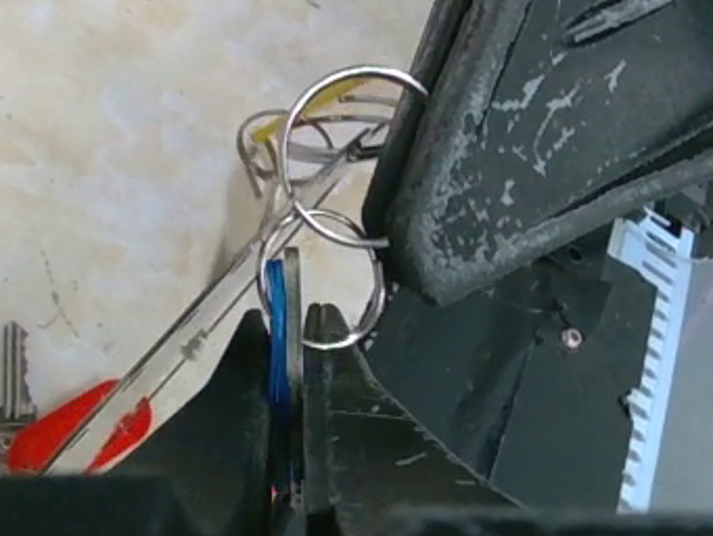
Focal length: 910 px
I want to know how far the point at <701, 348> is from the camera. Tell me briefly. The point at <701, 348> sits about 41.8 centimetres away.
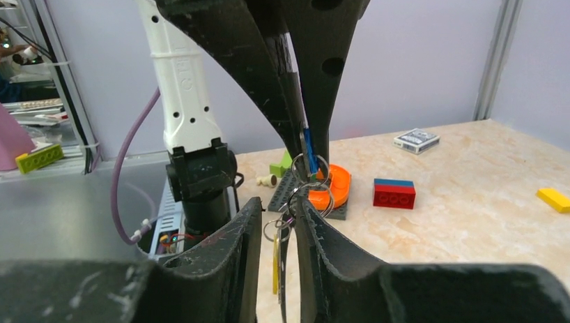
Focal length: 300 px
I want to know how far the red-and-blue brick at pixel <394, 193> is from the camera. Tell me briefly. The red-and-blue brick at pixel <394, 193> sits about 48.3 centimetres away.
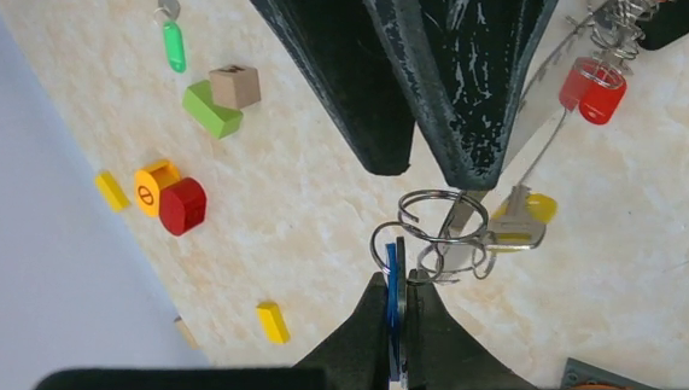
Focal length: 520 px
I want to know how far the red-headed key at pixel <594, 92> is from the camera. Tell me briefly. The red-headed key at pixel <594, 92> sits about 31.2 centimetres away.
